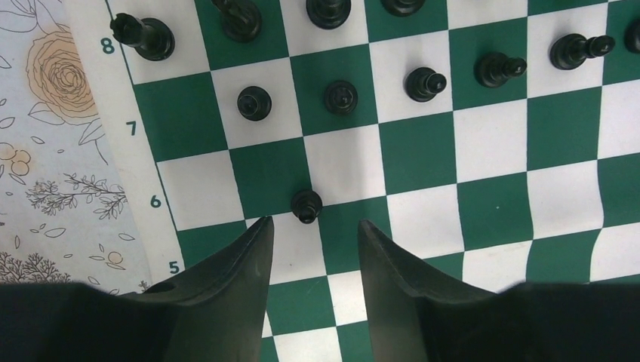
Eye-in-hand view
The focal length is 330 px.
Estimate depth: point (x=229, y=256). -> 0.096m or so.
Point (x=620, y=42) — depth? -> It's about 0.152m away.
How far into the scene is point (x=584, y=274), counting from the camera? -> About 0.183m from the camera.
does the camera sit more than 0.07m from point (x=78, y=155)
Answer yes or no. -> yes
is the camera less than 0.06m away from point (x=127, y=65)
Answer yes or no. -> no
